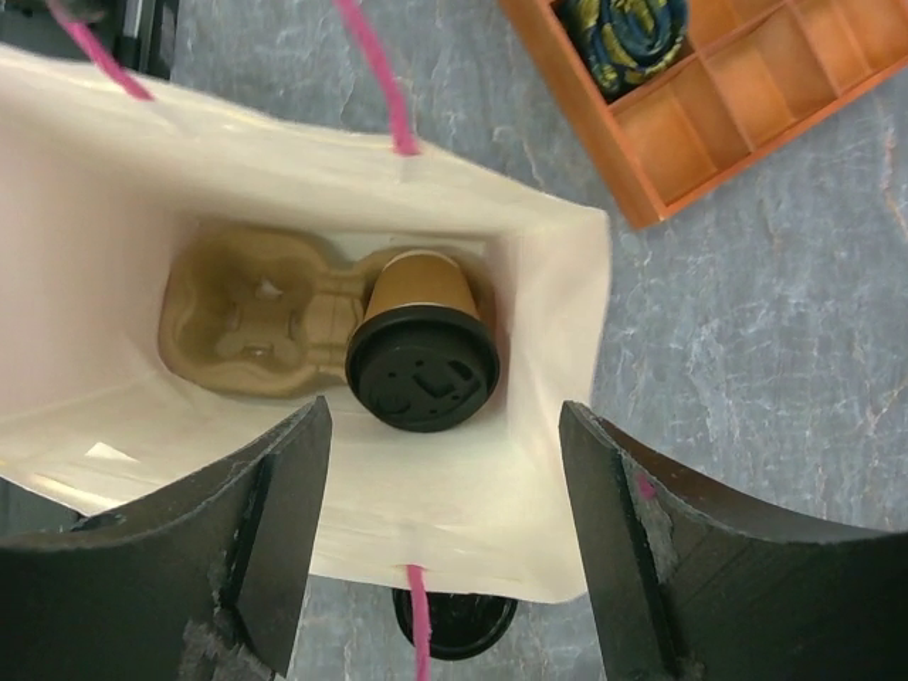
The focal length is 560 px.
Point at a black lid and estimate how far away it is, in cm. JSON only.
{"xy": [420, 361], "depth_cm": 29.6}
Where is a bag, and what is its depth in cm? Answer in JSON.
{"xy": [77, 386], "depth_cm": 24.4}
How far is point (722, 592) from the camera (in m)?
0.06
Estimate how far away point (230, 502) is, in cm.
8.6
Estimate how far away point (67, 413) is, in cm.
22.5
